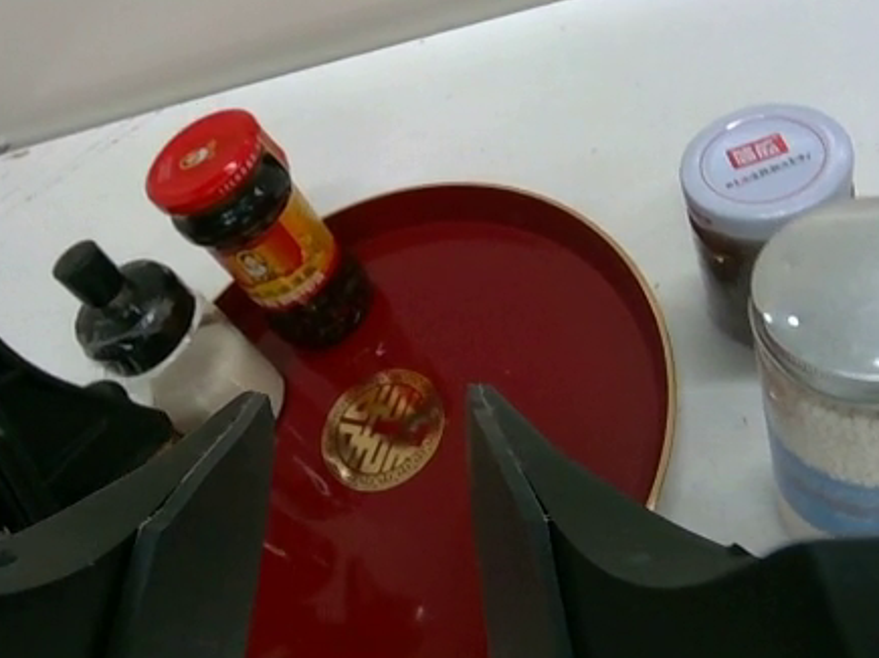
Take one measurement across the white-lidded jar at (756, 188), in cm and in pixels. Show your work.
True span ≈ 7.5 cm
Edge pixels: (701, 270), (811, 110)
Apparent span = √((811 - 701)² + (270 - 110)²) = 194 px
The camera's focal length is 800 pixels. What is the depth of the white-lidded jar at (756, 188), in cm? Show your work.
Distance = focal length × true span / apparent span = 800 × 7.5 / 194 = 30.9 cm
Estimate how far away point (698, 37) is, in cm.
49.6
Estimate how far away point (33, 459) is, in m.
0.279
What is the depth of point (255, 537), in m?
0.135
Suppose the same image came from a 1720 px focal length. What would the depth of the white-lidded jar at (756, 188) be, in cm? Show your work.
Distance = focal length × true span / apparent span = 1720 × 7.5 / 194 = 66.5 cm
